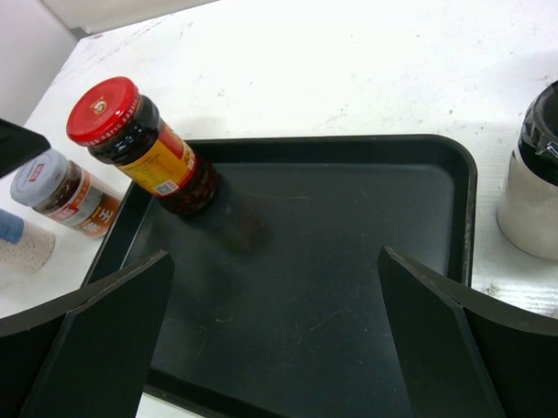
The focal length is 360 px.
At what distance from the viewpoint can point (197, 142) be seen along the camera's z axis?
39.2cm

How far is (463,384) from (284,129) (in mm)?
332

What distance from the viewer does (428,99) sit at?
33.0 cm

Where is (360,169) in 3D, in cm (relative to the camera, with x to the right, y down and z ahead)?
(7.3, -3.6, 32.3)

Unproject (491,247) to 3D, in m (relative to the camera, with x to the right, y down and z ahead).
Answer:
(0.151, 0.027, 0.250)

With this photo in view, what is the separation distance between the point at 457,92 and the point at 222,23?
0.369 meters

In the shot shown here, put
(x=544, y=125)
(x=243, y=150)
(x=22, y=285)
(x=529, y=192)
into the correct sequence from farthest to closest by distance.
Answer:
(x=22, y=285), (x=243, y=150), (x=529, y=192), (x=544, y=125)

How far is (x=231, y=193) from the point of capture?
37.0cm

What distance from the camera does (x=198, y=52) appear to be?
0.524m

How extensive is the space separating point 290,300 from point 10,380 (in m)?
0.238

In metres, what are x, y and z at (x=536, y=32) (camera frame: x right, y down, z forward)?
(0.234, -0.160, 0.319)

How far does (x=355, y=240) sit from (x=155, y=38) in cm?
51.3

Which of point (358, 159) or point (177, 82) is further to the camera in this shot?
point (177, 82)

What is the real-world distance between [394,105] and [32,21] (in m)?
0.751

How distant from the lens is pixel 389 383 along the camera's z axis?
23.6cm

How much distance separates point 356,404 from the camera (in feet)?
0.780

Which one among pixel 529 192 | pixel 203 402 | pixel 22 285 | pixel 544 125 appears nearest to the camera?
pixel 544 125

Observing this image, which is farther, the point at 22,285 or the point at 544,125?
the point at 22,285

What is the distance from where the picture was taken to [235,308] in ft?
1.006

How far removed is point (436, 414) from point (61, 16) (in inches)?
36.58

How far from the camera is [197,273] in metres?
0.340

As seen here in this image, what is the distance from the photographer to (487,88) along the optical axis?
1.020ft

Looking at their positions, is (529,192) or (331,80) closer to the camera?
(529,192)
